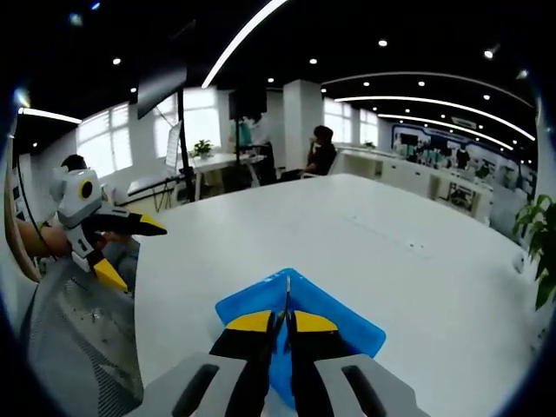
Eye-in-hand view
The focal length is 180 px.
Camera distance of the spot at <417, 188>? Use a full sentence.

The camera is separated from the spot at <417, 188> by 193.7 cm.

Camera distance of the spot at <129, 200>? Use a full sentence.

The camera is separated from the spot at <129, 200> by 310.9 cm.

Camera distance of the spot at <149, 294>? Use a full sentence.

The camera is separated from the spot at <149, 294> by 26.2 cm.

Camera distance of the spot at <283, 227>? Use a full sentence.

The camera is separated from the spot at <283, 227> by 49.5 cm.

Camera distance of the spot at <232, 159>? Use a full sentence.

The camera is separated from the spot at <232, 159> by 218.1 cm.

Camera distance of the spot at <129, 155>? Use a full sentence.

The camera is separated from the spot at <129, 155> by 279.5 cm.

